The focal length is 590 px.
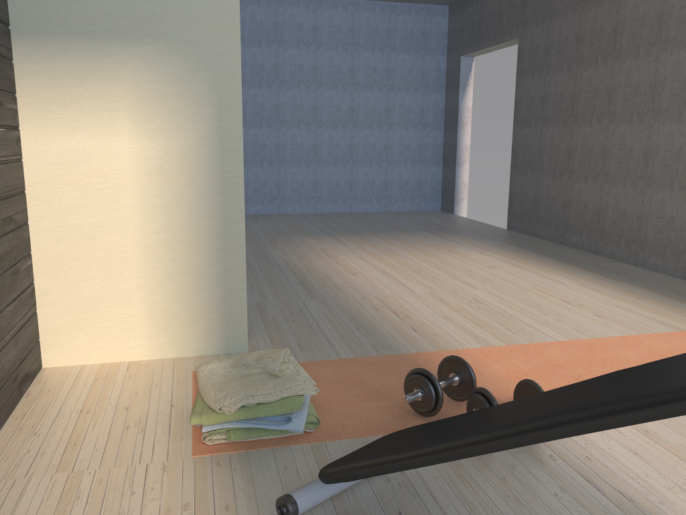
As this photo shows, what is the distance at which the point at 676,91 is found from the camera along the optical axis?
14.1 ft

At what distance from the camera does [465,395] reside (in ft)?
7.24

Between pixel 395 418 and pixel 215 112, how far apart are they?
146cm

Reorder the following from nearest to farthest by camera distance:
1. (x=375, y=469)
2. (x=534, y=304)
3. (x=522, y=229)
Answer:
(x=375, y=469), (x=534, y=304), (x=522, y=229)

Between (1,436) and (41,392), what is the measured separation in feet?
1.15

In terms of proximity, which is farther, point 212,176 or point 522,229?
point 522,229

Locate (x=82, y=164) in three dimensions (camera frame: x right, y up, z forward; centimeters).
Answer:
(-107, 38, 245)

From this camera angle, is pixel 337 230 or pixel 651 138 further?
pixel 337 230

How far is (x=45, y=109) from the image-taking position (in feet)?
7.80

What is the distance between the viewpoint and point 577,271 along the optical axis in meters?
4.57

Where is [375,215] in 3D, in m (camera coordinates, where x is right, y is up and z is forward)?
(0.43, 0.56, 7.88)

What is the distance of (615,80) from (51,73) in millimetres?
4320

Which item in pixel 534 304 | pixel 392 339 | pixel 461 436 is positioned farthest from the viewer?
pixel 534 304

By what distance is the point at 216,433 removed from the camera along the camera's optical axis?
194cm

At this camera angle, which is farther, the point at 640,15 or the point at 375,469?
the point at 640,15

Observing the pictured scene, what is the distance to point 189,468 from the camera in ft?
5.86

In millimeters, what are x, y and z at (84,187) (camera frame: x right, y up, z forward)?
(-1074, 291, 2465)

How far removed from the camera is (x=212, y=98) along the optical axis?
2519mm

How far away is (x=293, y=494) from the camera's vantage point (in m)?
1.55

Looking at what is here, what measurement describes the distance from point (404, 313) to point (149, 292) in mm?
1457

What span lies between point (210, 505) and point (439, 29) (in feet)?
25.0

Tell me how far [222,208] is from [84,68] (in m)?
0.78

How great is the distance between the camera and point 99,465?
1.80 metres
